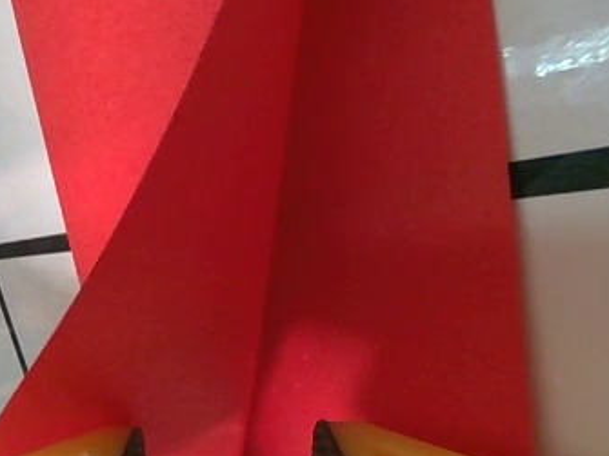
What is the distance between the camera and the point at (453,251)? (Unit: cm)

8.4 cm.

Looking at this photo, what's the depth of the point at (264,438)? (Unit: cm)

11.5 cm.

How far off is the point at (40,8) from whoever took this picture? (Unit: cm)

12.4 cm.

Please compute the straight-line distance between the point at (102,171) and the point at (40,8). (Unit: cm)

3.2 cm.

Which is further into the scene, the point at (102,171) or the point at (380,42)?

The point at (102,171).

